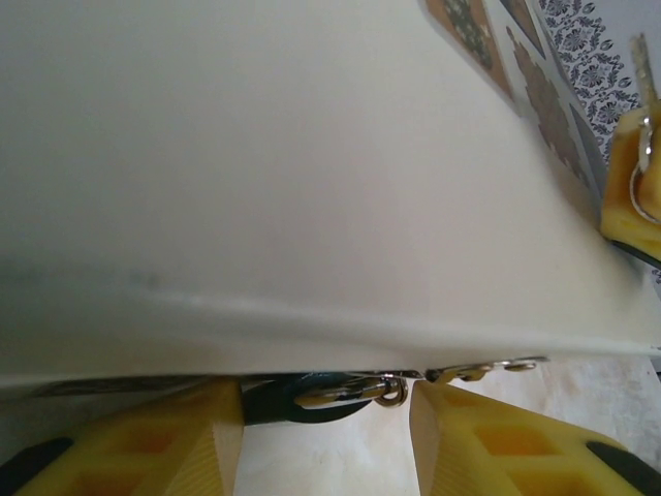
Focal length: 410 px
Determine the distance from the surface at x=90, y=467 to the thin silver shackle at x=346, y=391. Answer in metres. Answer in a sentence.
The distance of the surface at x=90, y=467 from the thin silver shackle at x=346, y=391 is about 0.047 metres.
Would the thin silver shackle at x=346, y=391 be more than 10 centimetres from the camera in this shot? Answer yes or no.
no
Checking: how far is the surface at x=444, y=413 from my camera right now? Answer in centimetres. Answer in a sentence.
The surface at x=444, y=413 lies at roughly 7.3 centimetres from the camera.
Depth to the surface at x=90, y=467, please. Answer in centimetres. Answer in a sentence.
From the viewpoint of this photo, the surface at x=90, y=467 is 5.8 centimetres away.
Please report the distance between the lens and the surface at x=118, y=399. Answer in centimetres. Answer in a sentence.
The estimated depth of the surface at x=118, y=399 from the camera is 8.7 centimetres.
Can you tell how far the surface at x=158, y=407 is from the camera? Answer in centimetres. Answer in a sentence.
In this image, the depth of the surface at x=158, y=407 is roughly 7.4 centimetres.
